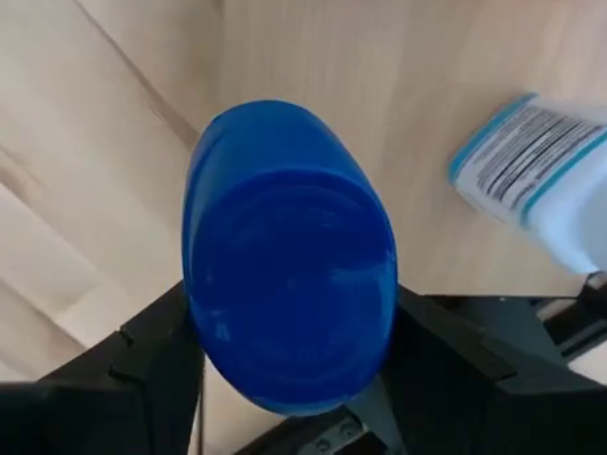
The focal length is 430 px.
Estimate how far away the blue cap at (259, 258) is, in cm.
7.8
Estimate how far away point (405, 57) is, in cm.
16.9
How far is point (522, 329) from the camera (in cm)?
25.6
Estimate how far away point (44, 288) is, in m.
0.246
